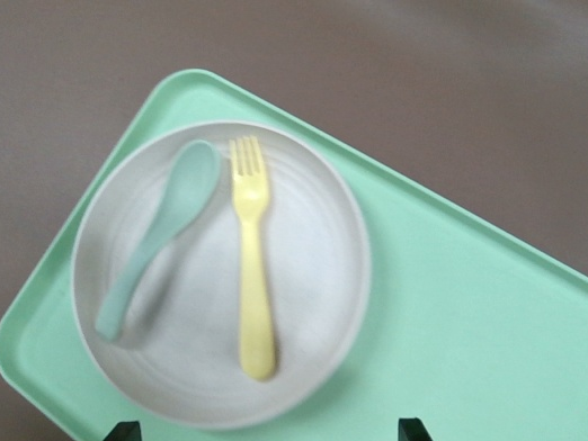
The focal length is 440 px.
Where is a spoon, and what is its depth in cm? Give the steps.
Location: (157, 242)
Endpoints: (110, 340), (210, 144)
Span in the image = √((210 − 110)² + (340 − 144)²) = 220 px
True span ≈ 14.3 cm
Distance from the camera = focal length × true span ÷ span in the image = 440 × 14.3 ÷ 220 = 28.6 cm
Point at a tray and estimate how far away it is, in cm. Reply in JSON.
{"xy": [479, 372], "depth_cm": 26.3}
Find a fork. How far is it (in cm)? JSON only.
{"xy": [255, 270], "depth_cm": 28.3}
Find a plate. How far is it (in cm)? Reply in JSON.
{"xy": [310, 281], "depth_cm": 28.4}
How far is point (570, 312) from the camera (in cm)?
25.9
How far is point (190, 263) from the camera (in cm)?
29.9
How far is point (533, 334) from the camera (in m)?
0.261
